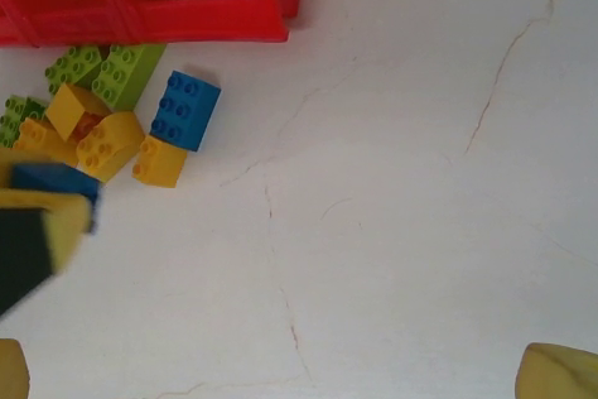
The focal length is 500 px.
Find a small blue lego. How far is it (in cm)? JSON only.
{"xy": [187, 105], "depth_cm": 33.6}
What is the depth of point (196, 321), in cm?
34.0
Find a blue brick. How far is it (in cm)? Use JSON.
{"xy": [61, 178], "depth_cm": 26.3}
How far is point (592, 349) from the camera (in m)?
0.224
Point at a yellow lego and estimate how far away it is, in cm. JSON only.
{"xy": [159, 163], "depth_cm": 34.2}
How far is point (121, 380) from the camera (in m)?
0.371
